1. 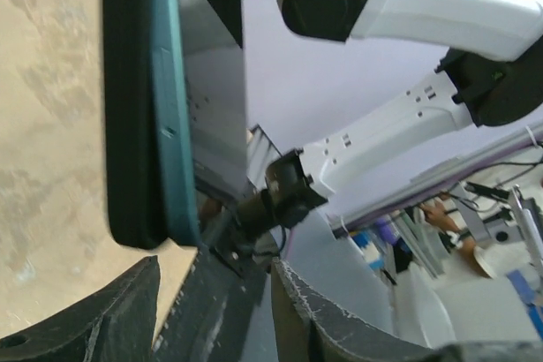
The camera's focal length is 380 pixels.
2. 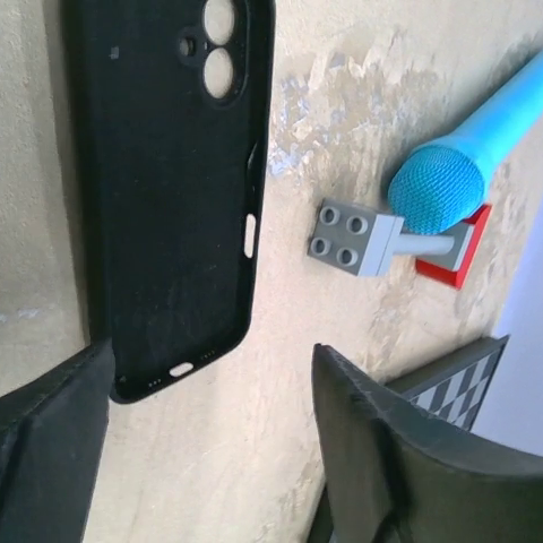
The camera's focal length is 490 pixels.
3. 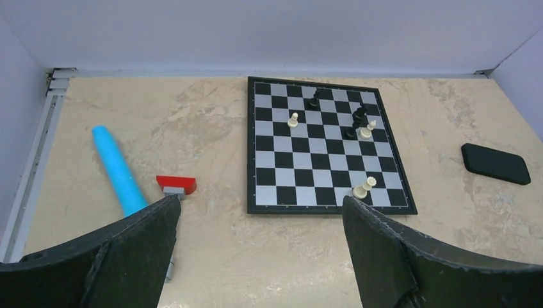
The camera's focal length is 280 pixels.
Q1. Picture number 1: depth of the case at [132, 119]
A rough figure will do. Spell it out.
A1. Ninety-one millimetres.

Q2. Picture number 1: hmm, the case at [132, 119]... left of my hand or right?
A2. Left.

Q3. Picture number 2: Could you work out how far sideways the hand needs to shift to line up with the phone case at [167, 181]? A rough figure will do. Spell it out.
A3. Left by sixteen millimetres.

